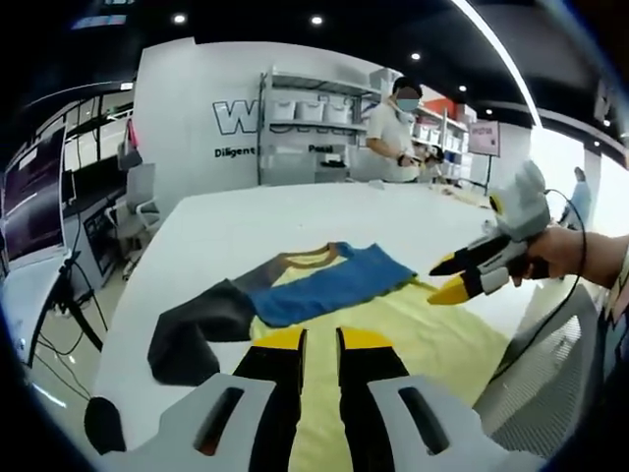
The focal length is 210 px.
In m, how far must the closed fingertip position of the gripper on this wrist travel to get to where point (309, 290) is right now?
0.236

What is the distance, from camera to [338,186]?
1.209 metres

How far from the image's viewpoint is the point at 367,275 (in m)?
0.399

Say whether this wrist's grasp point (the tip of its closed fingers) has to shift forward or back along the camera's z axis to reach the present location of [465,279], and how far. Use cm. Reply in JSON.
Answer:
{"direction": "forward", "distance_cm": 5.2}

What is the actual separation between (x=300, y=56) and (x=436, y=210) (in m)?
2.893

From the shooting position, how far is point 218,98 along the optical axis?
200.0cm

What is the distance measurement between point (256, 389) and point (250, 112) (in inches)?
113.91

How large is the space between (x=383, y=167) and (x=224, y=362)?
5.466 feet

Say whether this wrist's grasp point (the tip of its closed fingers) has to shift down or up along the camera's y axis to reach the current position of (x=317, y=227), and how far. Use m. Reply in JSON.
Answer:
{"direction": "up", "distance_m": 0.074}

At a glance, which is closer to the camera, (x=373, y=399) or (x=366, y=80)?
(x=373, y=399)

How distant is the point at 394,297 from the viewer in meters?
0.344

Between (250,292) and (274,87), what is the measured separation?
284.5cm

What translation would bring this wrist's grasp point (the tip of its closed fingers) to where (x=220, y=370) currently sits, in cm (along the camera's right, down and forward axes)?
(-12.2, 11.9, 7.6)

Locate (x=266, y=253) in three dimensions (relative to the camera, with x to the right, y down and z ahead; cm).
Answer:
(-12.2, 4.1, 47.2)

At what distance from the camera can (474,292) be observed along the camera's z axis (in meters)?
0.168

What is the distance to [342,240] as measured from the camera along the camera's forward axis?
1.803 ft

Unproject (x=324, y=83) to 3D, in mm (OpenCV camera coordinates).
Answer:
(67, -1891, 2089)

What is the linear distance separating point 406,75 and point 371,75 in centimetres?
110.5

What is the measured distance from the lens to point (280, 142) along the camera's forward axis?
259.9 centimetres

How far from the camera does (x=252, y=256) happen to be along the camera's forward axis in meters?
0.456

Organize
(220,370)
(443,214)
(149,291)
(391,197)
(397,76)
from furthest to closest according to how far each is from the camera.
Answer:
(397,76) → (391,197) → (443,214) → (149,291) → (220,370)

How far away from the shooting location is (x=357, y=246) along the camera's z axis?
1.709 ft

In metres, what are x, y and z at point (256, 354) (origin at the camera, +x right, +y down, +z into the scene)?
(-0.028, 0.052, 0.077)

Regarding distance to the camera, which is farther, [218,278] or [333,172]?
[333,172]

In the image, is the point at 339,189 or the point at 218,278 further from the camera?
the point at 339,189

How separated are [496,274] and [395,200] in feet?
2.920

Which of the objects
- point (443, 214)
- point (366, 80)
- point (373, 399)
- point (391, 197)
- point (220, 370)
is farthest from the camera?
point (366, 80)
